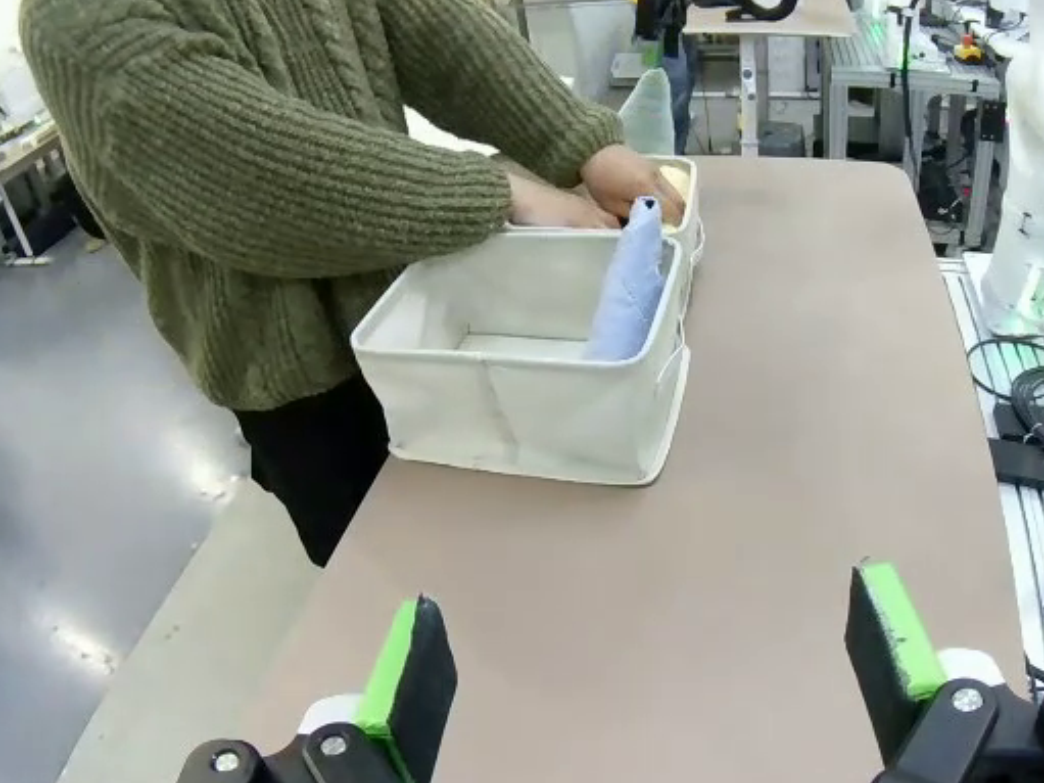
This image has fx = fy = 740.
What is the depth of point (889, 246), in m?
0.94
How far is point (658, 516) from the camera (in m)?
0.64
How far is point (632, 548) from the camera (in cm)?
61.8
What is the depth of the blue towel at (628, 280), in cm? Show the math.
Physical span ~ 5.1 cm
Edge pixels: (608, 275), (661, 290)
Span in the image = sqrt((661 - 608)**2 + (290 - 275)**2) = 55 px
Depth = focal length * physical span / span in the image = 740 * 5.1 / 55 = 68.6 cm
